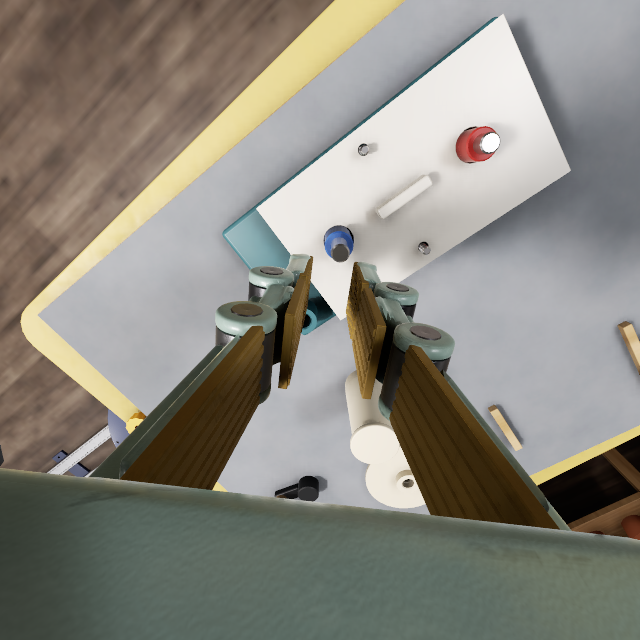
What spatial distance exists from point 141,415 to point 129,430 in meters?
0.020

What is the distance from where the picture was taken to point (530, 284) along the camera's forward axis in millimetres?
319

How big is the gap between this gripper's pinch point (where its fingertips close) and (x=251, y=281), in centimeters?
4.9

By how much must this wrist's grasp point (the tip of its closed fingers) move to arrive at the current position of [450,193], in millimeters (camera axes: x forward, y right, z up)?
(56, 85, 76)

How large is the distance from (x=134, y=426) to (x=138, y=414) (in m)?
0.013

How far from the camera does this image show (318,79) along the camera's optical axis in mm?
263

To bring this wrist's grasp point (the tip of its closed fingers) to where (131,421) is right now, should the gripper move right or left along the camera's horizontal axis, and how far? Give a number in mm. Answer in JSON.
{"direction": "left", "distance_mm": 200}

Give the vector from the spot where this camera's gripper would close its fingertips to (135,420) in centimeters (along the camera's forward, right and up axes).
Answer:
(17.9, -19.6, -11.6)

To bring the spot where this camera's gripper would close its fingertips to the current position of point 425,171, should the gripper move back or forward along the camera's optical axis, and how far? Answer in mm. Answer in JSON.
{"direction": "forward", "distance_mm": 50}

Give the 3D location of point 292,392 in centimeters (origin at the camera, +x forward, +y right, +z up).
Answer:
(36.5, -2.7, -7.2)

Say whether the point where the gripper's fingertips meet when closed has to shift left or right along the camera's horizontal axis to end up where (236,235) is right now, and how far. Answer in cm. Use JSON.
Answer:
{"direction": "left", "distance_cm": 7.2}

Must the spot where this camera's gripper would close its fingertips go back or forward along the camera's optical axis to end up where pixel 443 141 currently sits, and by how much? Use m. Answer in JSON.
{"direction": "forward", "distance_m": 0.043}

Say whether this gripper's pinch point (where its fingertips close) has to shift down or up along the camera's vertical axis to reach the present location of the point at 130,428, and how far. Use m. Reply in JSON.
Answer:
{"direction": "down", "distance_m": 0.125}

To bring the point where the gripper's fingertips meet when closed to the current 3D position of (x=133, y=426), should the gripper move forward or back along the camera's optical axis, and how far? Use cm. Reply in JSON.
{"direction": "forward", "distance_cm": 18.1}

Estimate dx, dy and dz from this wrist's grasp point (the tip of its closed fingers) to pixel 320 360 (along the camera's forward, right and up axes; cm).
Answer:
(15.1, -0.5, -5.1)

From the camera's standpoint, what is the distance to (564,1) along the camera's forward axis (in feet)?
0.800

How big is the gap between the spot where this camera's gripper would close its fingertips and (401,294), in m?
0.046

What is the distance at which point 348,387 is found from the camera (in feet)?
1.121

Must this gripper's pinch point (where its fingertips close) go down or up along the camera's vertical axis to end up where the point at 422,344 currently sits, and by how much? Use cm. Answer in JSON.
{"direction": "down", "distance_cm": 2.0}
